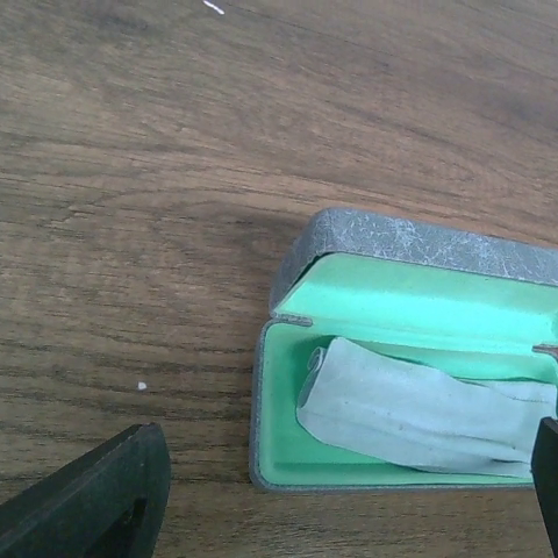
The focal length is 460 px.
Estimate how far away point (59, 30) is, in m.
0.237
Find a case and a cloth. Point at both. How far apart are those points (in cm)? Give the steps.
Case: pixel (477, 307), depth ≈ 22.0 cm
Cloth: pixel (371, 403), depth ≈ 19.5 cm
Offset in the image plane ≈ 6.6 cm
Depth offset = 22.0 - 19.5 = 2.5 cm
Straight-line distance = sqrt(offset in the image plane^2 + depth offset^2) = sqrt(6.6^2 + 2.5^2) = 7.1 cm
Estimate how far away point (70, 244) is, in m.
0.188
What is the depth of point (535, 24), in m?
0.475
